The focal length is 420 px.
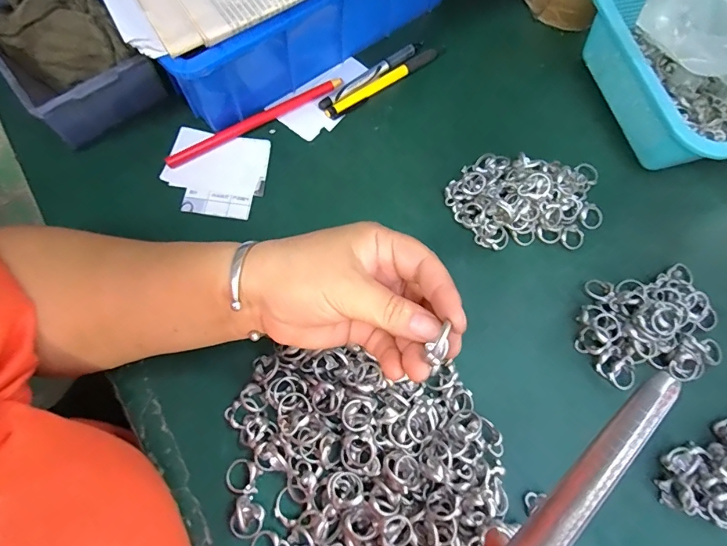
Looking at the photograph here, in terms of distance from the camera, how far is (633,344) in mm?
314

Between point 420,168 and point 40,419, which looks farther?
point 420,168

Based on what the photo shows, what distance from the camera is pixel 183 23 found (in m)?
0.276

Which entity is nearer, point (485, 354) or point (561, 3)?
point (485, 354)

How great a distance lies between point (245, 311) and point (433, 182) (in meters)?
0.210

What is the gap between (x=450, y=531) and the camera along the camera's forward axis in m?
0.262

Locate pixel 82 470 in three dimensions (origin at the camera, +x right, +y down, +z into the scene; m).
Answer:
(-0.133, 0.093, 0.197)

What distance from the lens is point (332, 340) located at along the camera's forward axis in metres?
0.247

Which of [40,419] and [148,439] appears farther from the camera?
[148,439]

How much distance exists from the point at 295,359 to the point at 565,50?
1.302 ft

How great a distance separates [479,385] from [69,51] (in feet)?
1.352

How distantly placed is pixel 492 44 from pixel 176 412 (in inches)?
17.06

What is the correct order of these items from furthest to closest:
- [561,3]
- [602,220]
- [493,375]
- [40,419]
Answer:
[561,3], [602,220], [493,375], [40,419]

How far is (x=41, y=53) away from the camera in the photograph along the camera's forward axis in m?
0.333

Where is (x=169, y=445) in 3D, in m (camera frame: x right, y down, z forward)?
(-0.132, 0.118, 0.284)

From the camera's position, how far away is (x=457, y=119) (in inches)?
15.39

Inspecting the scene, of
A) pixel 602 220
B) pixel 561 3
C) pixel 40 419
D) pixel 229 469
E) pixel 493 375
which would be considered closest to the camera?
pixel 40 419

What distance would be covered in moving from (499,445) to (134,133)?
15.00 inches

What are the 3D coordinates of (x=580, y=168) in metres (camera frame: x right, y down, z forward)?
(0.194, -0.093, 0.372)

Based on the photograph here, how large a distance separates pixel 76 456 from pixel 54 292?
92 millimetres

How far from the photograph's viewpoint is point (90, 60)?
1.101ft

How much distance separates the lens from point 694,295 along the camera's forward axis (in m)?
0.328

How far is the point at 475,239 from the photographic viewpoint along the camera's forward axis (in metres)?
0.344
